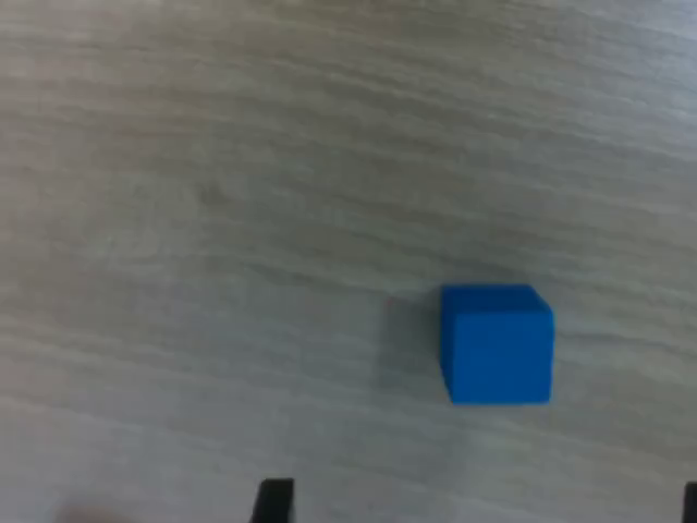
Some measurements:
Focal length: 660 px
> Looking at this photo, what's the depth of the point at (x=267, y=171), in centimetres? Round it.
18 centimetres
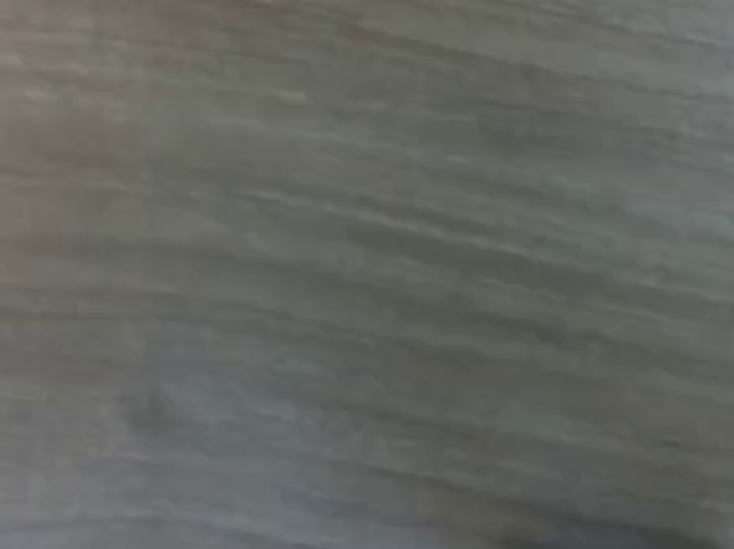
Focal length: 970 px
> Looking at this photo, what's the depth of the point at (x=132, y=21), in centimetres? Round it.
14 centimetres
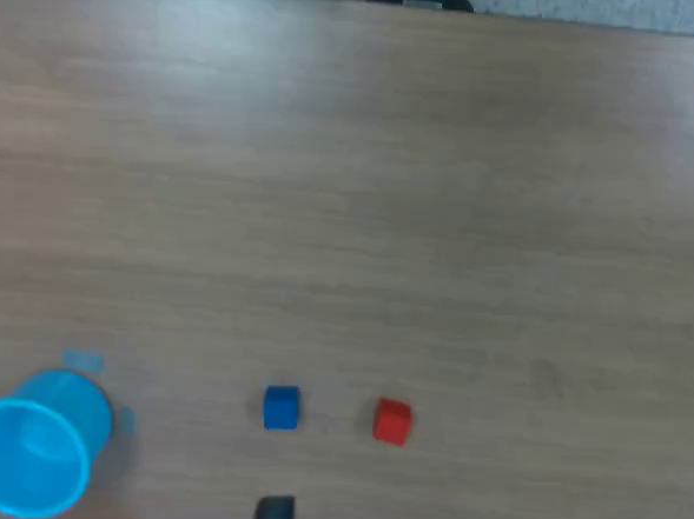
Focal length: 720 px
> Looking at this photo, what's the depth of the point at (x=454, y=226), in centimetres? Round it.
55 centimetres
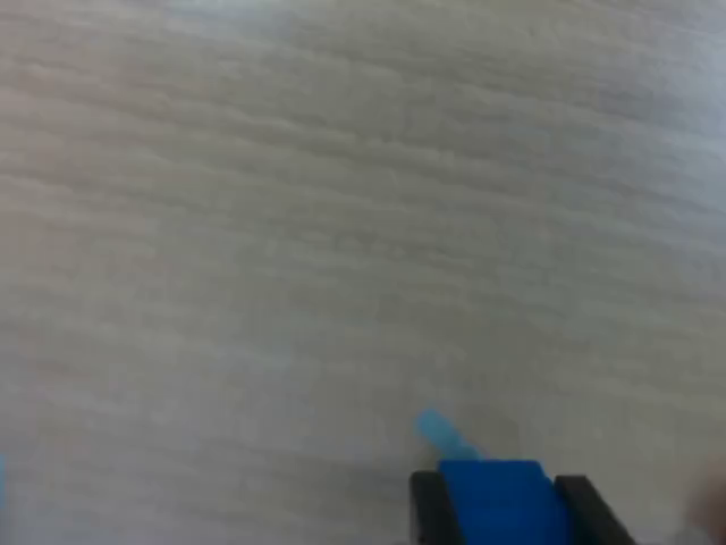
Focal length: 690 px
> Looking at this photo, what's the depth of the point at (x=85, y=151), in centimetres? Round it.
17 centimetres
